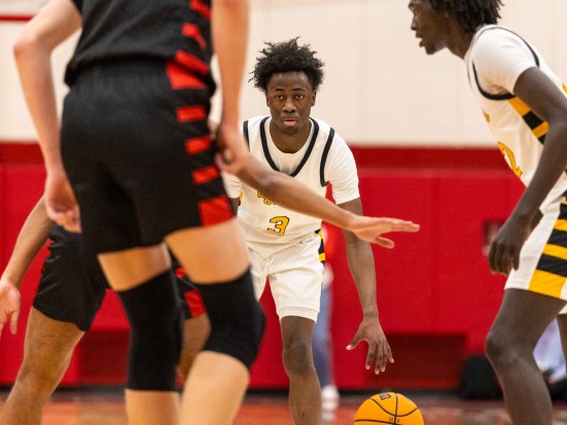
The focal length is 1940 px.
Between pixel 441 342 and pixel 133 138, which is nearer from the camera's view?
pixel 133 138

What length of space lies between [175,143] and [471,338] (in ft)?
43.4

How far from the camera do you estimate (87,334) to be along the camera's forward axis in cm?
1866

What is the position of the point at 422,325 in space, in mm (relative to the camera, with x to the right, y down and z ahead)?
(1312, 1069, 18337)

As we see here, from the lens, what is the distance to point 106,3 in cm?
568

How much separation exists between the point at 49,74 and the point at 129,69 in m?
0.45

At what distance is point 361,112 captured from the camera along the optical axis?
20162 millimetres

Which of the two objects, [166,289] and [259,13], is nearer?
[166,289]

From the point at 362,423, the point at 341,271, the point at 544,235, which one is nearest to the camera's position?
the point at 544,235

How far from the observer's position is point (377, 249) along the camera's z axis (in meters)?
18.4

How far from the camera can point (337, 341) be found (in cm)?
1843

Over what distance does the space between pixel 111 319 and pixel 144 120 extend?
12893 millimetres

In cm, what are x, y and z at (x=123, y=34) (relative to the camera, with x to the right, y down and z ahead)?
(-46, -51, 556)

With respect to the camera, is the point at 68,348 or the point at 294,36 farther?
the point at 294,36

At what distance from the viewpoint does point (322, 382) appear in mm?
17643

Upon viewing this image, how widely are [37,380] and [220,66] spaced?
277 centimetres

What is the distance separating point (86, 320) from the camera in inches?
320

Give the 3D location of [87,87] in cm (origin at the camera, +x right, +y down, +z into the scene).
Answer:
(-56, -36, 559)

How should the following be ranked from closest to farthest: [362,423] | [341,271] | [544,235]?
[544,235] < [362,423] < [341,271]

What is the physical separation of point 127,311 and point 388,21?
1431 cm

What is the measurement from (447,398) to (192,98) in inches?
517

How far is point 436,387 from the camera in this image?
61.7 ft

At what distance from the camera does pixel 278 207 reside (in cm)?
1038
